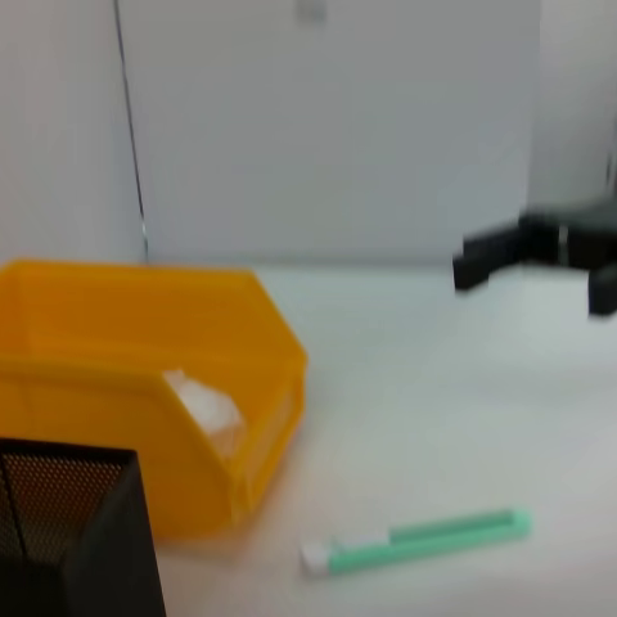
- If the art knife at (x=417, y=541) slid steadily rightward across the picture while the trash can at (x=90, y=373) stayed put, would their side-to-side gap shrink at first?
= no
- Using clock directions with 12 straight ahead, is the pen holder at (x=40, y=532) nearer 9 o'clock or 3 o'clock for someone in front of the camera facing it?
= 3 o'clock
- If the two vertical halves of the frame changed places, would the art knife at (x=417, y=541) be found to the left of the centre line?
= yes
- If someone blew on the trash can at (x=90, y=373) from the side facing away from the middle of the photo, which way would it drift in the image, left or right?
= right
